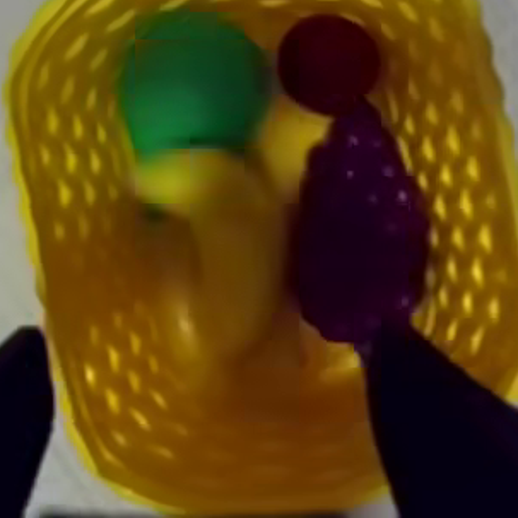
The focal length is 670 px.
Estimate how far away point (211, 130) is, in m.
0.278
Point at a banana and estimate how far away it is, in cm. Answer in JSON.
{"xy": [224, 243], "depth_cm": 28.5}
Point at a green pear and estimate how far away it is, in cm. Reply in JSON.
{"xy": [190, 81], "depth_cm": 27.4}
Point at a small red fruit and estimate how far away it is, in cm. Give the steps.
Location: (330, 55)
Opposite edges: (291, 27), (363, 99)
Size in pixels = sqrt((363 - 291)**2 + (99 - 27)**2) = 102 px
True size ~ 4.7 cm
Depth = focal length * true size / size in pixels = 670 * 4.7 / 102 = 30.9 cm
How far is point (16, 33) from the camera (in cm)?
33.8
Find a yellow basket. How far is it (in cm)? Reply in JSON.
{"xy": [50, 183], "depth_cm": 24.0}
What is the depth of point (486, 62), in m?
0.235
